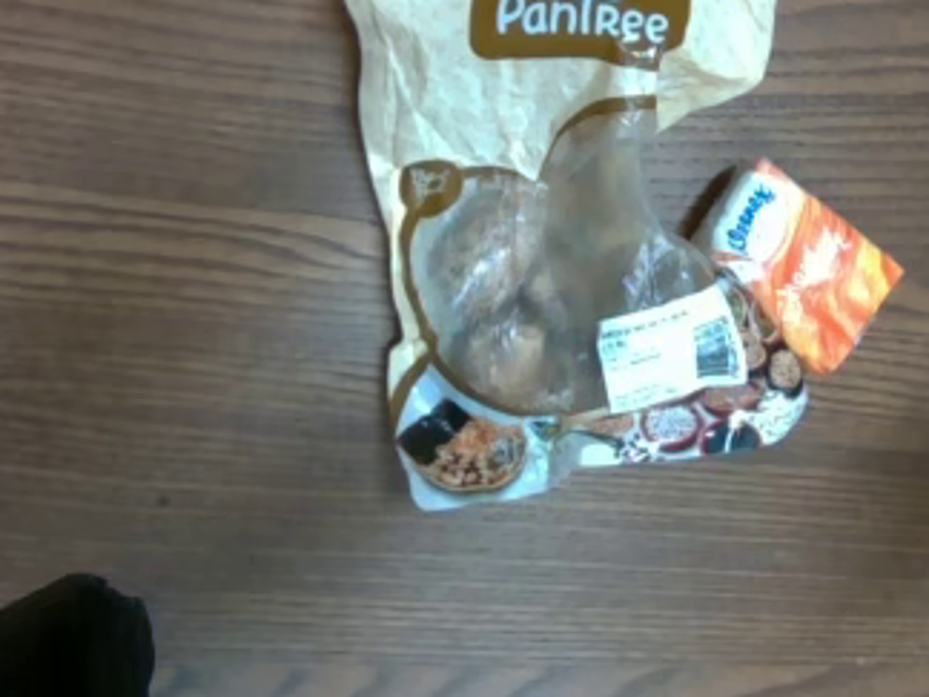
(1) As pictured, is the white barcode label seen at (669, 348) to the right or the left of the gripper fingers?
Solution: right
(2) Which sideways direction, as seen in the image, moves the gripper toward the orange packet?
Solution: right
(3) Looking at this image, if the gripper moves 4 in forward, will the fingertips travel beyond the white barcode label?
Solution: no
